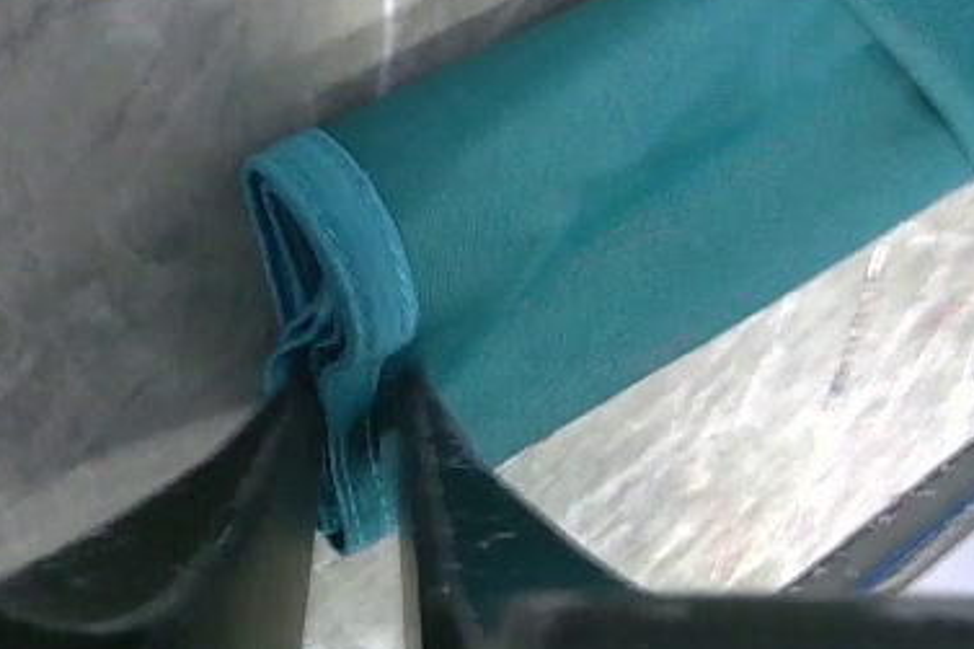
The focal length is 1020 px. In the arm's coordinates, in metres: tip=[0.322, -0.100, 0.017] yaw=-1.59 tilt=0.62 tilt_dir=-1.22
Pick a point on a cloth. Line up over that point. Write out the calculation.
Cloth: pixel (564, 208)
Where the gripper would land: (356, 398)
Gap right in the picture ≈ 0.028 m
Gap up in the picture ≈ 0.029 m
Picture right, in the arm's axes = (cos(yaw), sin(yaw)) = (cos(-1.59), sin(-1.59)) = (-0.019, -1.000)
Picture up, in the arm's axes = (-sin(yaw), cos(yaw)) = (1.000, -0.019)
Move = gap right × picture right + gap up × picture up = 0.028 × (-0.019, -1.000) + 0.029 × (1.000, -0.019) = (0.028, -0.029) m
Target = tip + move = (0.322, -0.100) + (0.028, -0.029) = (0.350, -0.129) m
Length of the move = √(0.028² + (-0.029)²) = 0.040 m
Lined up already (within 0.02 m)? 0.040 ≥ 0.02, so no
